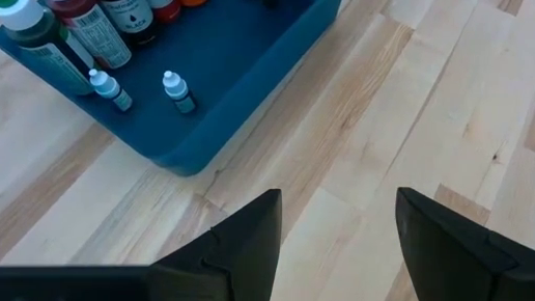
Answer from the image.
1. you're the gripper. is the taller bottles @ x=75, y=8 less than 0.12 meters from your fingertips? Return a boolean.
false
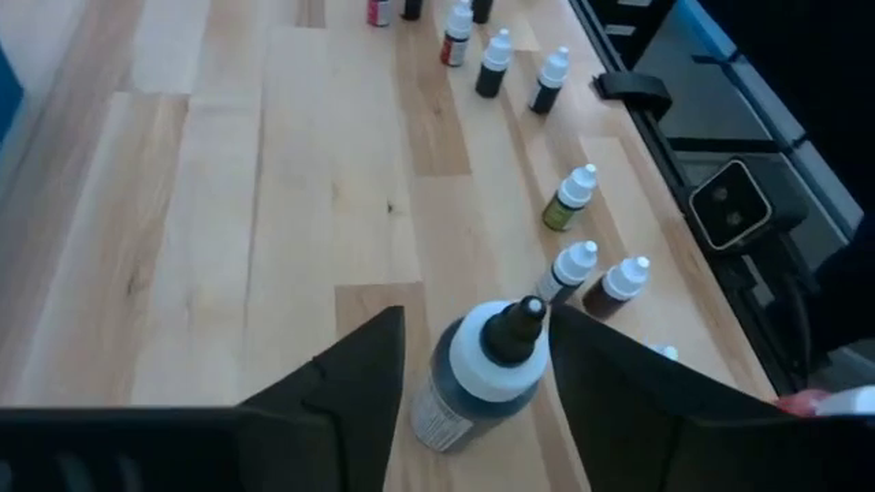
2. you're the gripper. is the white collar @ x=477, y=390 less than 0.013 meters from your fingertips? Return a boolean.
false
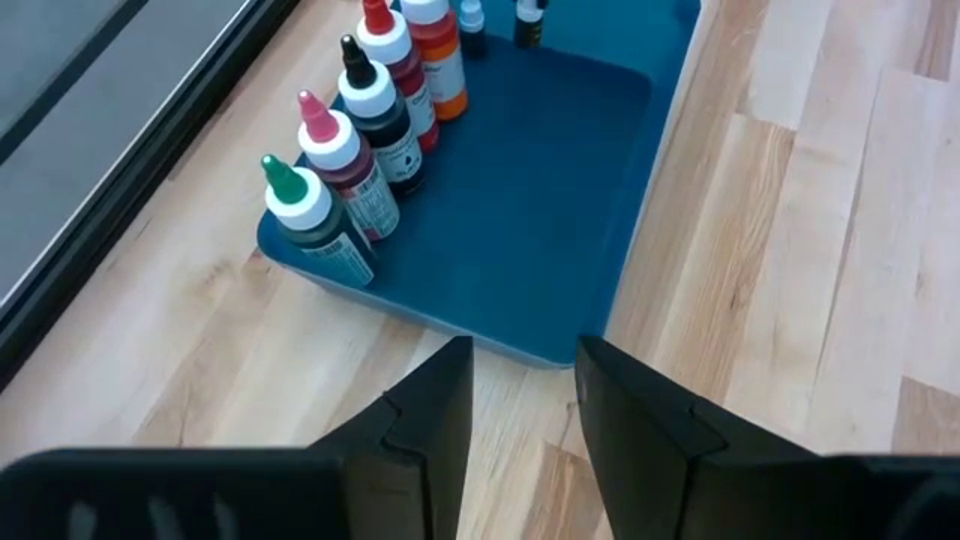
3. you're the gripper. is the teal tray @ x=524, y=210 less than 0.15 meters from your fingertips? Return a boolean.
false
